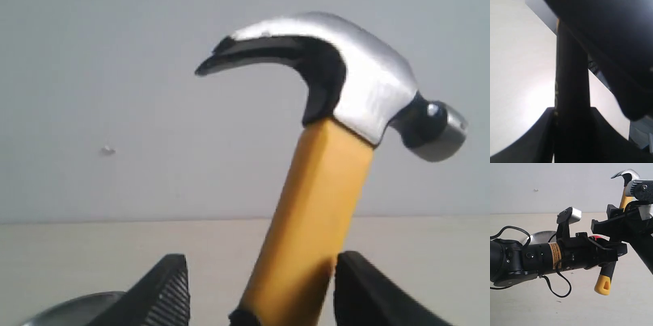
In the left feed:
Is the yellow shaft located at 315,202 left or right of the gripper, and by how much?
1.5 centimeters to the right, roughly.

